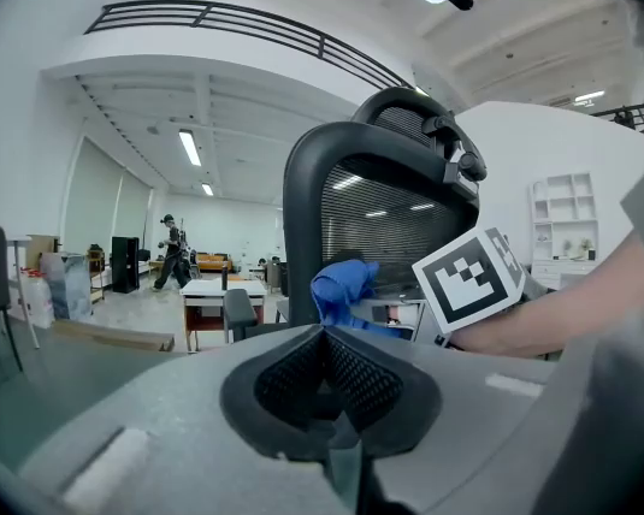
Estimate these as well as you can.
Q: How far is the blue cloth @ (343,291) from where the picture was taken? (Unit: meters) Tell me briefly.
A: Estimated at 0.20 meters.
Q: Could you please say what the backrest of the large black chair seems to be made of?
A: It seems to be made of dark mesh in a black plastic frame.
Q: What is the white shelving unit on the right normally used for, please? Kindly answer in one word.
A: Storage
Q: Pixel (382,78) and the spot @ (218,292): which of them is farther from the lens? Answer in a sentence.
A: Pixel (382,78) sits farther back.
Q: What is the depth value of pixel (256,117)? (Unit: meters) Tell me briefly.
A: Somewhere near 2.04 meters.
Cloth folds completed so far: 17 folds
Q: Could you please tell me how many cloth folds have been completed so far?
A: 17 folds
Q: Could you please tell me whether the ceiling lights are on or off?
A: They are on.
